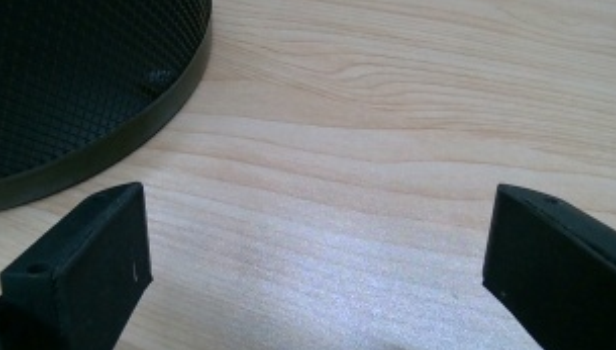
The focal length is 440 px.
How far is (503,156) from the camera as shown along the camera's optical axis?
16.6 cm

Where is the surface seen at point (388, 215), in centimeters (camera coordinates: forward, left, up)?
(14.8, -2.6, -1.3)

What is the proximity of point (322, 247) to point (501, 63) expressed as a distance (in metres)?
0.124

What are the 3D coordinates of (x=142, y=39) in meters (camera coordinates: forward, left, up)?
(0.136, 0.053, 0.043)

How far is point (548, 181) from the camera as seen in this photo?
6.33 inches

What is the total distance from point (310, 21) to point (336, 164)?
0.289 ft

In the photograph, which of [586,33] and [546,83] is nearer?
[546,83]

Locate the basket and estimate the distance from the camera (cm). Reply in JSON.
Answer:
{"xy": [3, 55], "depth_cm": 10.7}

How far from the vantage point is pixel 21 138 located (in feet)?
0.403

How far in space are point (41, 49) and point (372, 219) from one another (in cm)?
11.0

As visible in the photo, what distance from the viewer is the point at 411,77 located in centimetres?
19.0

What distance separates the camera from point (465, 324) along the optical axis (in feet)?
0.417

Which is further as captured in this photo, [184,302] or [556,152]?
[556,152]

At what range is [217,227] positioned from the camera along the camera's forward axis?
14.1 cm

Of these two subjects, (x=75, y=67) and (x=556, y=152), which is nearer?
(x=75, y=67)

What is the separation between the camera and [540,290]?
8.0cm

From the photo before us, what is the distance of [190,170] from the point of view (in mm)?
154

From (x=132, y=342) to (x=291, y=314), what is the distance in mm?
45
